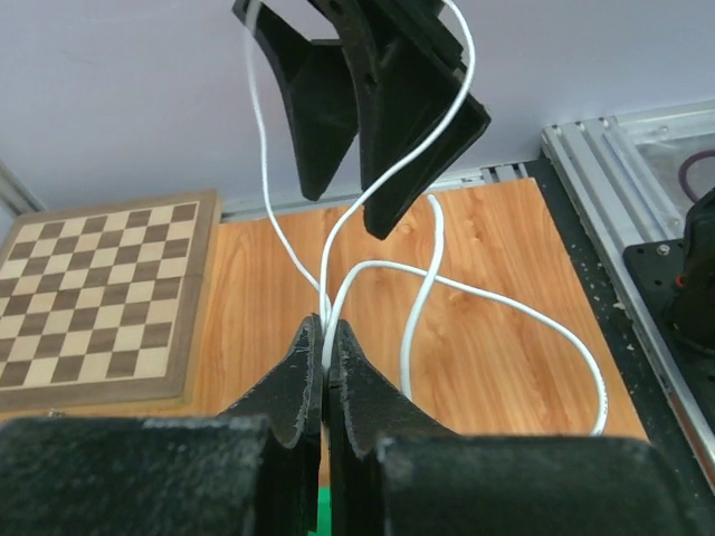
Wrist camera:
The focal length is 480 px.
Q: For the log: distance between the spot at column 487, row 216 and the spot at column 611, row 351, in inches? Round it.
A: ~8 in
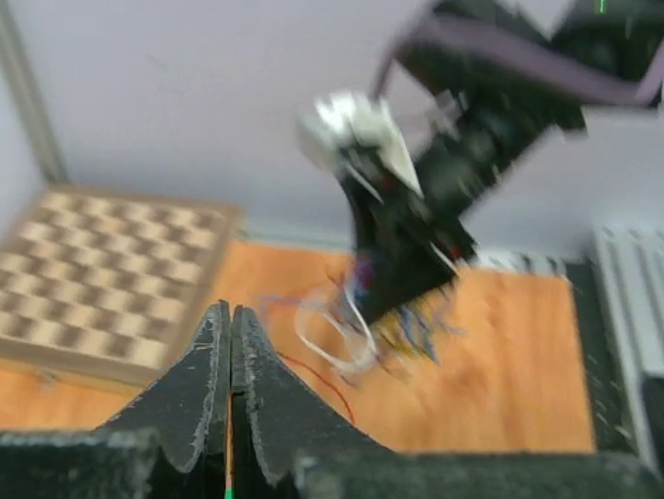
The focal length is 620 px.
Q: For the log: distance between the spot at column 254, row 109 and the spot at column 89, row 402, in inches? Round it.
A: ~15 in
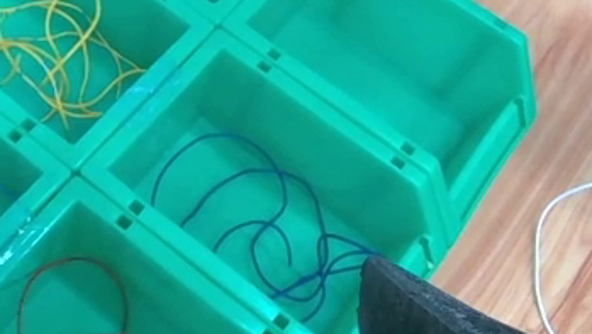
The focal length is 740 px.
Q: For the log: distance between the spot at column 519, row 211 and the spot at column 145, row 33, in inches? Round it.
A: ~11 in
